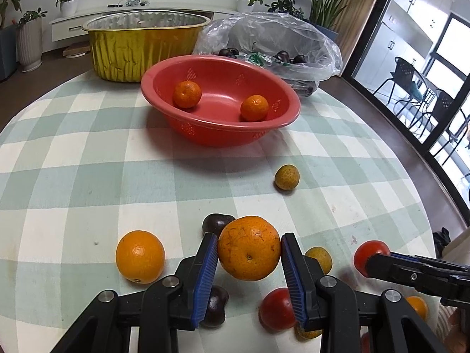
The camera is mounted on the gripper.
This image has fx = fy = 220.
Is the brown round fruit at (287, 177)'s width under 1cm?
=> no
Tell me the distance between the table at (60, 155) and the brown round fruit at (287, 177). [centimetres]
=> The distance is about 26cm.
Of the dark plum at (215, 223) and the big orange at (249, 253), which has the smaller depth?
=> The big orange is nearer the lens.
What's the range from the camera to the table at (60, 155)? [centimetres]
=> It's about 18cm away.
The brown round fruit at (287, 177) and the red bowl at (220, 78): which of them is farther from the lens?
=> The red bowl is the more distant one.
